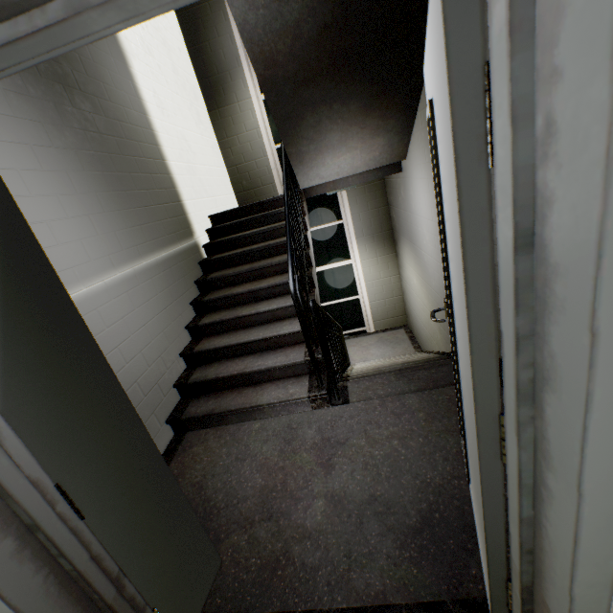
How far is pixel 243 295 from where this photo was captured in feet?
11.8

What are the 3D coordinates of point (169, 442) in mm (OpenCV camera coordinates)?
(-1242, 1233, 2770)

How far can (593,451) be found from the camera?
20.1 inches

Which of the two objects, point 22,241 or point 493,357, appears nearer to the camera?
point 493,357

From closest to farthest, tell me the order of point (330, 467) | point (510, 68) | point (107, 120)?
point (510, 68)
point (330, 467)
point (107, 120)

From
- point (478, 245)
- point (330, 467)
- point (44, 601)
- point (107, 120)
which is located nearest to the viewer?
point (478, 245)

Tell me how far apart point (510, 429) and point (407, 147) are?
4075 millimetres

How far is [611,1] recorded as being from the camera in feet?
1.01

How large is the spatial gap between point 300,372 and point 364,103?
275cm

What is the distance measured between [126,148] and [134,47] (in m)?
1.65

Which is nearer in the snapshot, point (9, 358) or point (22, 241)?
point (9, 358)

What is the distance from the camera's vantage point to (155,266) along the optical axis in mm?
3150

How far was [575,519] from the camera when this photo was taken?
58 centimetres

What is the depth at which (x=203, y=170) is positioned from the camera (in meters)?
4.98

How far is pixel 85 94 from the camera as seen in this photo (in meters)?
2.70

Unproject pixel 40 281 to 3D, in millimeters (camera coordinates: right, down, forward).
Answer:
(-919, -88, 1060)

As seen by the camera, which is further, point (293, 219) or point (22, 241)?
point (293, 219)

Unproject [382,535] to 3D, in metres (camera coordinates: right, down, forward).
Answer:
(0.40, 1.21, 1.62)

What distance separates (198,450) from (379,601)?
1.72 meters

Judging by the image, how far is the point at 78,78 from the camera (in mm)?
2654

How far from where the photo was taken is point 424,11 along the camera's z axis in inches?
91.2

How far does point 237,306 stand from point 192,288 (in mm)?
659

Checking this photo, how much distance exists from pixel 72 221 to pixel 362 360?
5261 mm
